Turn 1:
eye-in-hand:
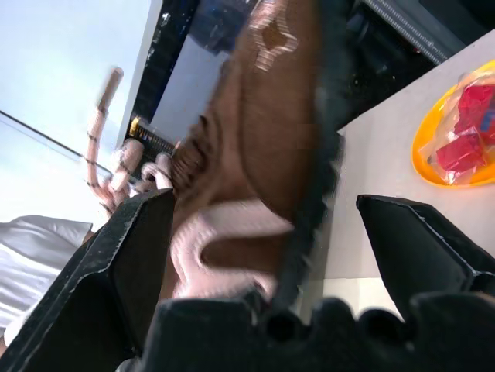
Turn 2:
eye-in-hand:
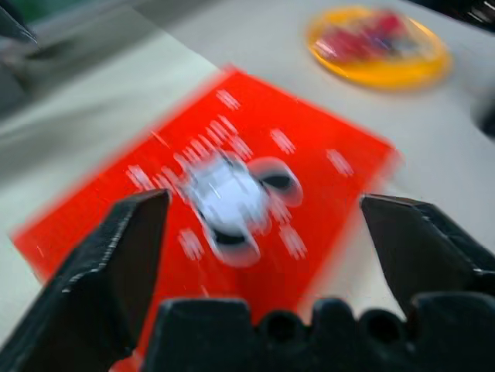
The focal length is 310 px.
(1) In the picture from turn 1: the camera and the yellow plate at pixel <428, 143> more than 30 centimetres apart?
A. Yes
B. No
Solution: A. Yes
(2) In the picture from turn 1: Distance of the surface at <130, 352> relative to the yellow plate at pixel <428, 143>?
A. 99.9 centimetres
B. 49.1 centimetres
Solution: B. 49.1 centimetres
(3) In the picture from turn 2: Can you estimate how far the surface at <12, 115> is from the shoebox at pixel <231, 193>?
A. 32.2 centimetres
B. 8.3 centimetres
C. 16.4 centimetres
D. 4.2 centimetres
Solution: A. 32.2 centimetres
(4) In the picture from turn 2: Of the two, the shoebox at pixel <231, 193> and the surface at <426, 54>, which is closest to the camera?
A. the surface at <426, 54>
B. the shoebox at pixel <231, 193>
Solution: B. the shoebox at pixel <231, 193>
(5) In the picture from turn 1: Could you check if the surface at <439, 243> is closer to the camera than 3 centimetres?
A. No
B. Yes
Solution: A. No
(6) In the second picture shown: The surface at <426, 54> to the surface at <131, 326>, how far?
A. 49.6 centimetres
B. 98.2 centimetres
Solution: A. 49.6 centimetres
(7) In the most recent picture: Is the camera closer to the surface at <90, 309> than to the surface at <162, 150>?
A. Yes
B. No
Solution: A. Yes
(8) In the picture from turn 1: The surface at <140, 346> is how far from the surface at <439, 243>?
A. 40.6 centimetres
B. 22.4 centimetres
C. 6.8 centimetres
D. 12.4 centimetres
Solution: C. 6.8 centimetres
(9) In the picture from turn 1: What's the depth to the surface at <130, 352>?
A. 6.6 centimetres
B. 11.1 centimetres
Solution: A. 6.6 centimetres
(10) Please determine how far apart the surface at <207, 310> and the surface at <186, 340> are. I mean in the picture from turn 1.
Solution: 0.6 centimetres
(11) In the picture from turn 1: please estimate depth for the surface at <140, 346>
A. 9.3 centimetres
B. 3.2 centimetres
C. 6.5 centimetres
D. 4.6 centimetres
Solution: C. 6.5 centimetres
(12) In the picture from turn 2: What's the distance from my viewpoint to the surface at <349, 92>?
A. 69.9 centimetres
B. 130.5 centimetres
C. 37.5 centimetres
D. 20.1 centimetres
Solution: C. 37.5 centimetres
